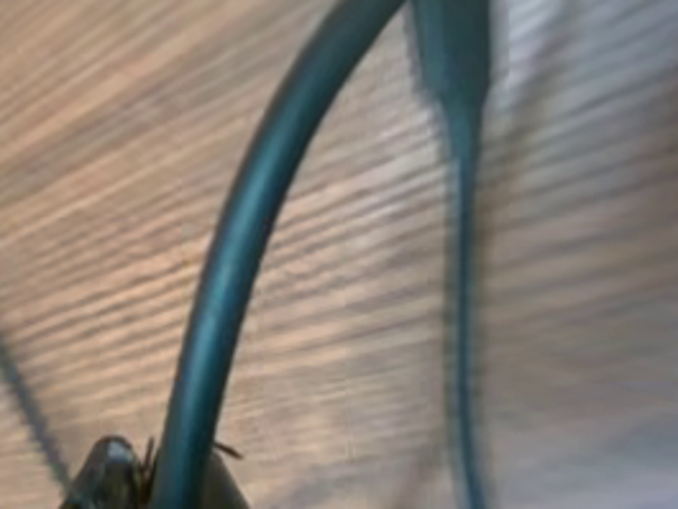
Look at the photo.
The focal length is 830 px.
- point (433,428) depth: 17.6 cm
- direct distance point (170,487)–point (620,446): 10.9 cm
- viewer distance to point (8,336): 22.4 cm
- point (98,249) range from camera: 20.4 cm
